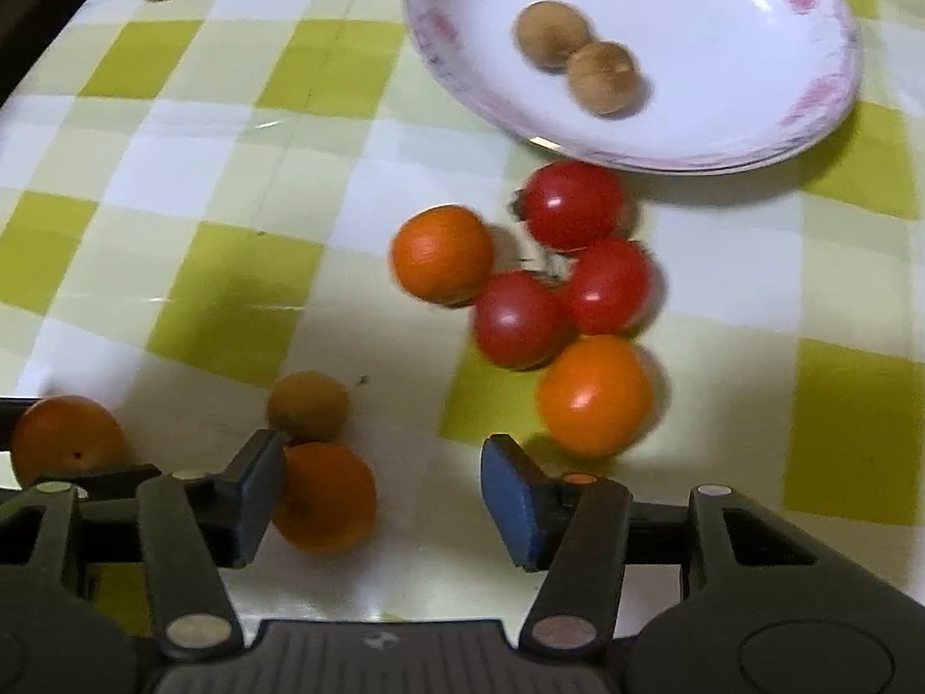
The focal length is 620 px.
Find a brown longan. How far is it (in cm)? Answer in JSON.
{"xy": [309, 406], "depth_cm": 18.4}
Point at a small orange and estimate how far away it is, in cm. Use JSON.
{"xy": [326, 496], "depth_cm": 16.1}
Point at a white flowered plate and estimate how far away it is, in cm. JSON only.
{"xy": [751, 0], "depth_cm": 21.0}
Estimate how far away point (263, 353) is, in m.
0.209
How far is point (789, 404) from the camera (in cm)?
16.3
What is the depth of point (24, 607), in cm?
5.4
